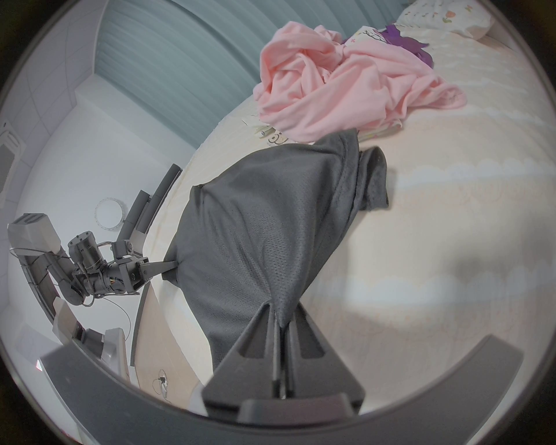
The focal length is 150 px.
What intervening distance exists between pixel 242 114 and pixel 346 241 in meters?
0.79

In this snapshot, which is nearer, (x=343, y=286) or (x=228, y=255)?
(x=343, y=286)

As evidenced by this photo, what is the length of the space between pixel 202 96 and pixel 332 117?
82.41 inches

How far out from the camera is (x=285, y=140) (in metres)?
0.19

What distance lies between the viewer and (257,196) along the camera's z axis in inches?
5.59

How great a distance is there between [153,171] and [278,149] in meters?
2.76

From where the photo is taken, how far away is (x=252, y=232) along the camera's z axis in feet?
0.42

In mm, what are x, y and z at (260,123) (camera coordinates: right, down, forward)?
(-31, -181, 243)

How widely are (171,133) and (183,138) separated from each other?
0.22 m

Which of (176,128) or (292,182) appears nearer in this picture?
(292,182)

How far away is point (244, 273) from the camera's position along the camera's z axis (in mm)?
122

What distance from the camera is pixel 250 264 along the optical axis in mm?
122

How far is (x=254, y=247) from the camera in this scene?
0.12 m

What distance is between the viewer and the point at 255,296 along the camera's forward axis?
109 mm

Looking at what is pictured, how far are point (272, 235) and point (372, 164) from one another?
3.53 inches

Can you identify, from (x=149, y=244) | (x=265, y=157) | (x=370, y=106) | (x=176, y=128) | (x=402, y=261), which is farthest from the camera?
(x=176, y=128)

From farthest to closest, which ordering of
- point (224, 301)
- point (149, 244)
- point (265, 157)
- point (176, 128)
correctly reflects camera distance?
point (176, 128)
point (149, 244)
point (265, 157)
point (224, 301)

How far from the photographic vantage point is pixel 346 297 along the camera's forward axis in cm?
8.2

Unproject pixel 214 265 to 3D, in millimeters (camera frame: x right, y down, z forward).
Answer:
(-71, 47, 158)

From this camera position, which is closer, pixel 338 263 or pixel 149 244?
pixel 338 263

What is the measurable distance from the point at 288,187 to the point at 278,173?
0.02m

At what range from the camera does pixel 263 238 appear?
0.12 meters

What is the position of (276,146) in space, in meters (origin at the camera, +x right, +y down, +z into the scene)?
(-0.001, -0.092, 0.169)
